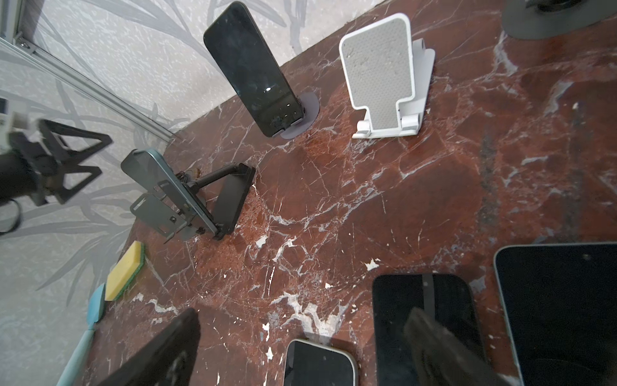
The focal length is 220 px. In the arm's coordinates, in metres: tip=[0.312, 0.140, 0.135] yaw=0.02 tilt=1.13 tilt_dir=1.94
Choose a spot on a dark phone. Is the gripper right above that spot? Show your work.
Dark phone: at (400, 301)
Spot straight below the gripper: (382, 326)
Gap right in the picture: about 0.018 m
Gap up in the picture: about 0.016 m
Picture right, in the arm's axes = (cos(yaw), sin(yaw)) = (cos(0.02), sin(0.02)) = (1.000, 0.020)
Picture up, in the arm's axes = (-sin(yaw), cos(yaw)) = (-0.020, 1.000)
Move = gap right * picture right + gap up * picture up = 0.018 * (1.000, 0.020) + 0.016 * (-0.020, 1.000) = (0.018, 0.016) m
Goal = tip + move = (0.312, 0.140) + (0.018, 0.016) = (0.330, 0.156) m
Distance to move = sqrt(0.018^2 + 0.016^2) = 0.024 m
Lined up (within 0.02 m)? 0.024 >= 0.02, so no
